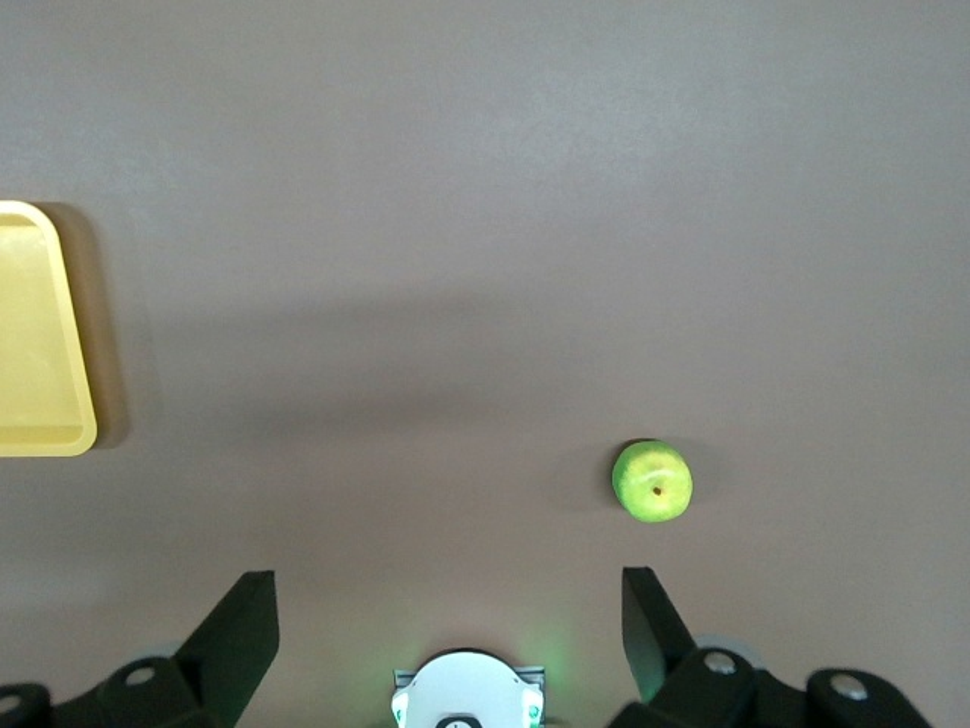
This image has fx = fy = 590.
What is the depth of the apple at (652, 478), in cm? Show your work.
Actual span ≈ 8.1 cm
Edges: (652, 440), (652, 520)
Span in the image = 520 - 440 = 80 px
Depth = focal length × actual span / span in the image = 590 × 8.1 / 80 = 59.7 cm
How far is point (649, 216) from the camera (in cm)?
57.0
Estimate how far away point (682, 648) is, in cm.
11.4
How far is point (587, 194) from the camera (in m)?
0.566
